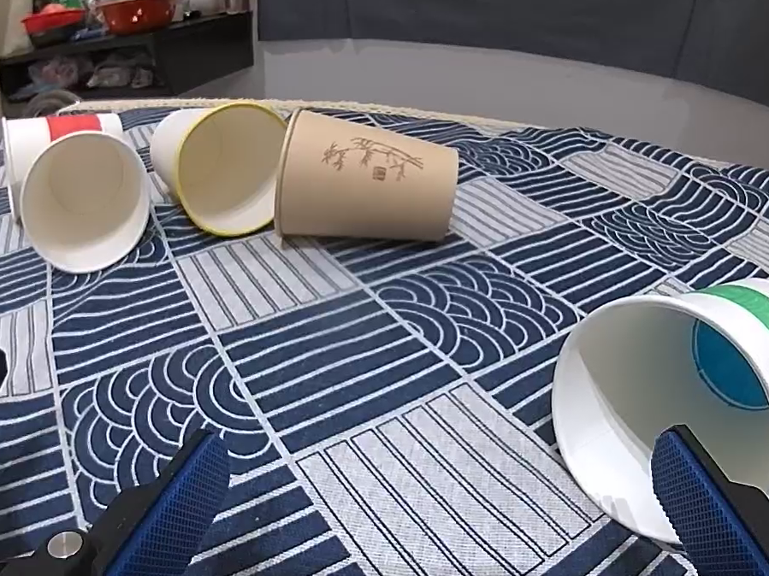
For someone standing across from the camera and looking straight back at it, is the brown cup at column 347, row 178 to the left or right of the yellow-rimmed cup at column 214, row 158?
a. left
b. right
a
If the camera photo were rotated 360 degrees, which side of the brown cup at column 347, row 178 would the yellow-rimmed cup at column 214, row 158 appear on: left or right?
a. left
b. right
a
